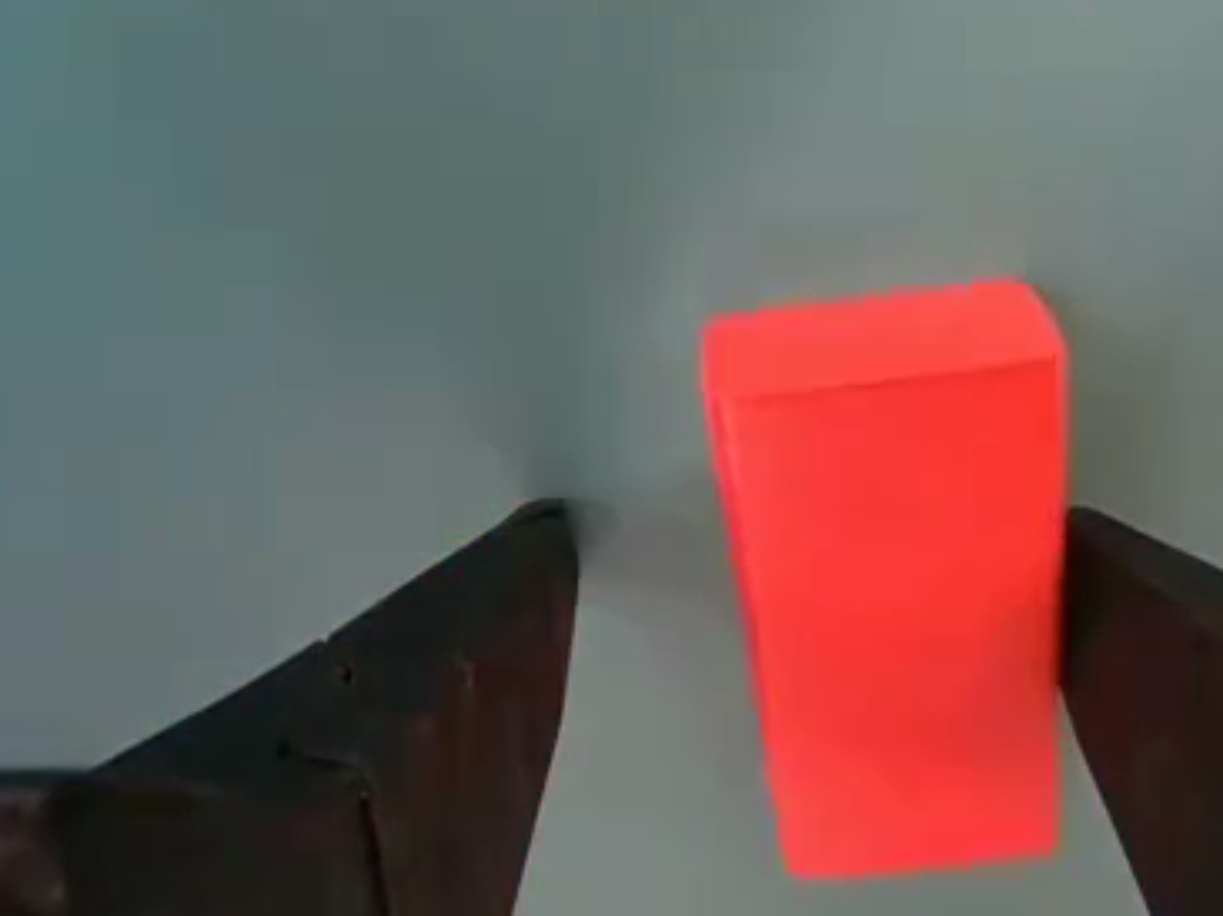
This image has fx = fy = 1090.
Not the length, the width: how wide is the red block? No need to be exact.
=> 3 cm
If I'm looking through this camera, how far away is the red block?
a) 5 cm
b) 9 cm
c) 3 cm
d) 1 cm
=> b) 9 cm
